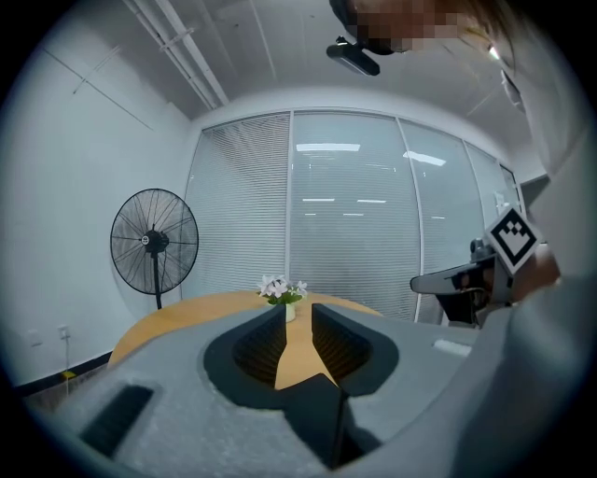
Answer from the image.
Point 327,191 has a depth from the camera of 1.07 meters.
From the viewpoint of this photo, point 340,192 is 1.06 meters away.
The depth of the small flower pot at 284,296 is 0.51 meters.
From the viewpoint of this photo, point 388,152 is 1.06 meters away.
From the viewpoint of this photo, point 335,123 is 1.12 meters away.
